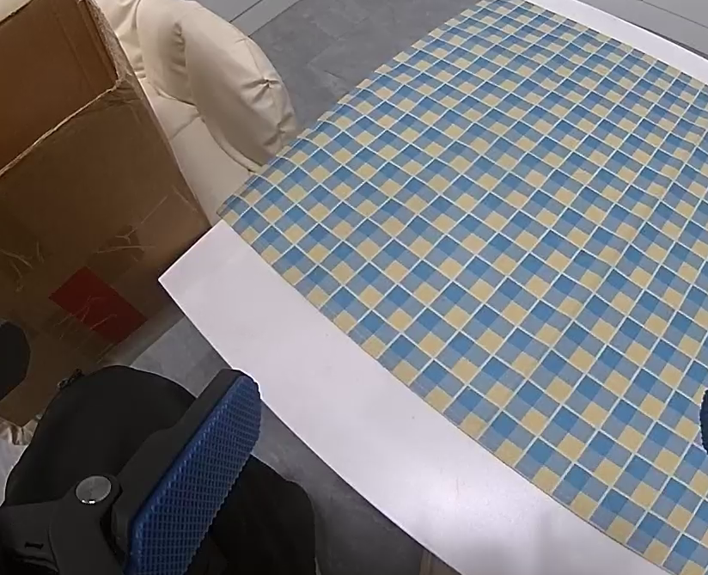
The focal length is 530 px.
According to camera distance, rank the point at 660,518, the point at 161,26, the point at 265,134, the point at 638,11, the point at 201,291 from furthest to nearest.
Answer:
the point at 638,11, the point at 161,26, the point at 265,134, the point at 201,291, the point at 660,518

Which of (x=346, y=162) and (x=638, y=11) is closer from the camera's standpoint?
(x=346, y=162)

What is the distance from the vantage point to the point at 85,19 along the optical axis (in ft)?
1.544

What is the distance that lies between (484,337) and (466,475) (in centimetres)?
9.7

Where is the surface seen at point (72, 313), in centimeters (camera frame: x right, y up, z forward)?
(-24.2, -2.8, 40.5)

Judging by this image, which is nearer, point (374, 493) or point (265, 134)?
point (374, 493)

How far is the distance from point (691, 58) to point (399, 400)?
18.29 inches

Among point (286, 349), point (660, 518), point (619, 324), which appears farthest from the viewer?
point (286, 349)

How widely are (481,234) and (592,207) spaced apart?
93mm

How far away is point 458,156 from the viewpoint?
0.432 metres

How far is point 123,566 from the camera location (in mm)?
68

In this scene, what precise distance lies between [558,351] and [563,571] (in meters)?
0.149

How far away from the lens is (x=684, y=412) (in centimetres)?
29.5

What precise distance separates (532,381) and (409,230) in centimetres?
14.9

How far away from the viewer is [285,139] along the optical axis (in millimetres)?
501

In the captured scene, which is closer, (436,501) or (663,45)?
(436,501)

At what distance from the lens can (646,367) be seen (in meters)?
0.317

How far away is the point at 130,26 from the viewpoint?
60.8cm

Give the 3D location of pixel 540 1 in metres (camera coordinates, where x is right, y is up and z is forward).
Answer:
(0.206, 0.336, 0.526)

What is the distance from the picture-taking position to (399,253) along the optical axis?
1.309 ft

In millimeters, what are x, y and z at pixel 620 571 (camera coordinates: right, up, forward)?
(150, -182, 261)

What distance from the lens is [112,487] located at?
79 mm

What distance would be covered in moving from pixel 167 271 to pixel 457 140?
27.7cm
